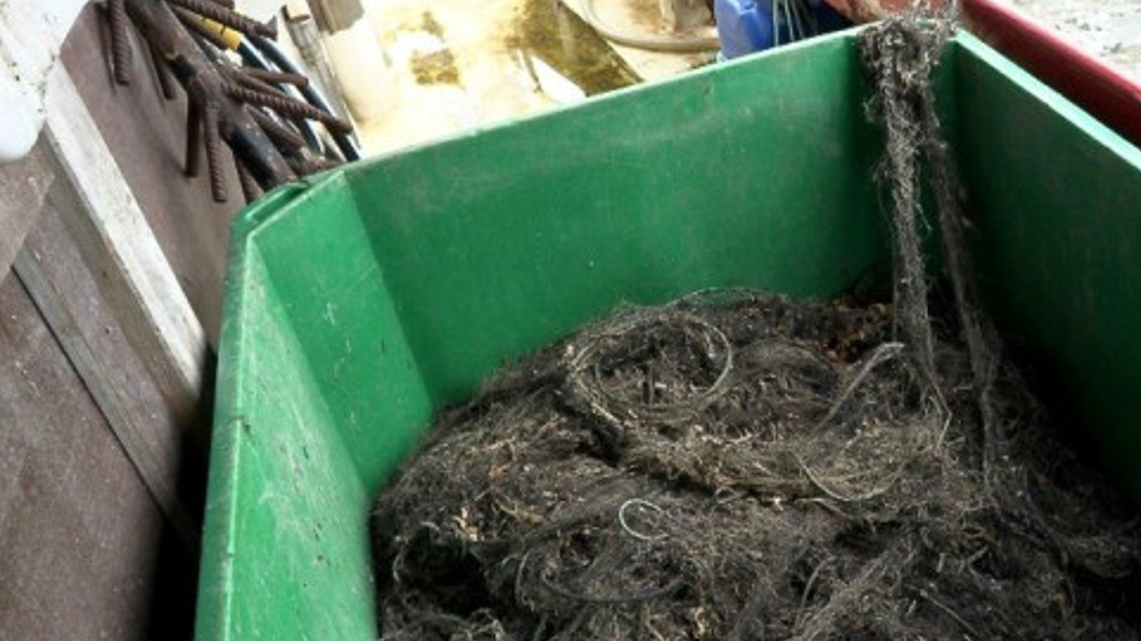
Prompt: Can you tell how far the blue plastic container @ (760, 13) is from the camera?
Response: 3.25 metres

Prompt: Is the spot at pixel (874, 513) less than 4 metres out from the lens?
Response: Yes

Prompt: Range to the spot at pixel (632, 578)?
Response: 1.83 metres

